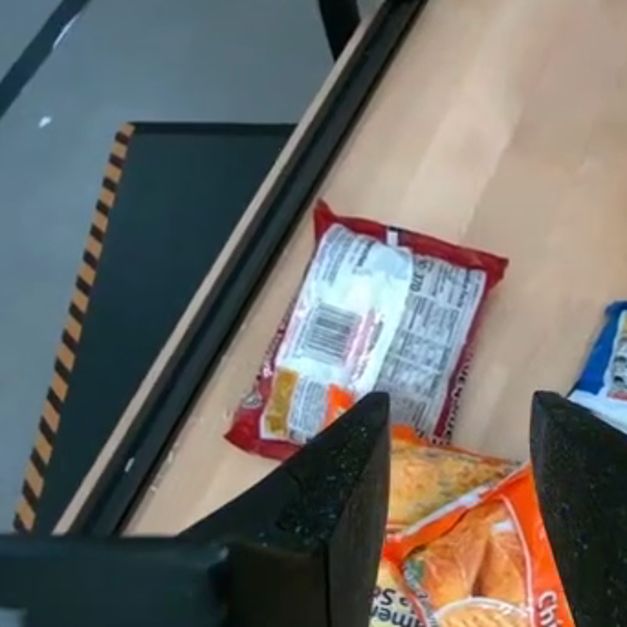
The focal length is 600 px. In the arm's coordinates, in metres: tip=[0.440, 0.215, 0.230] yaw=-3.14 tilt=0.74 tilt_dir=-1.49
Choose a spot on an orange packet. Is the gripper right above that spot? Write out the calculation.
Orange packet: at (473, 554)
Where the gripper would land: (455, 496)
Gap right in the image ≈ 0.007 m
Gap up in the image ≈ -0.024 m
Image right, in the arm's axes = (cos(yaw), sin(yaw)) = (cos(-3.14), sin(-3.14)) = (-1.000, -0.002)
Image up, in the arm's axes = (-sin(yaw), cos(yaw)) = (0.002, -1.000)
Move = gap right × image right + gap up × image up = 0.007 × (-1.000, -0.002) + (-0.024) × (0.002, -1.000) = (-0.007, 0.024) m
Target = tip + move = (0.440, 0.215) + (-0.007, 0.024) = (0.433, 0.239) m
Length of the move = √((-0.007)² + 0.024²) = 0.025 m
Lined up (within 0.02 m)? 0.025 ≥ 0.02, so no
